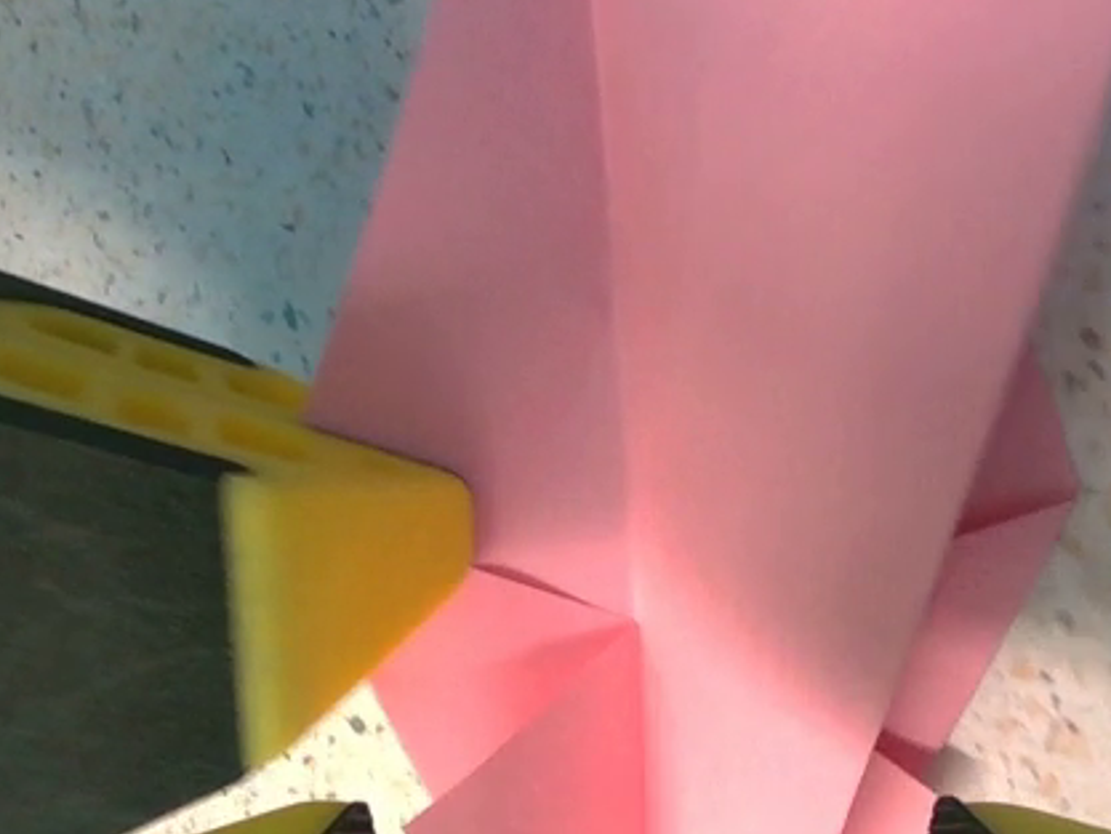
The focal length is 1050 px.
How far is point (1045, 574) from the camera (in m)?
0.126
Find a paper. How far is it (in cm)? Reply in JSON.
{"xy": [760, 94], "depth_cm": 11.2}
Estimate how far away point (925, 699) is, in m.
0.130
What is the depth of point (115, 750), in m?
0.108
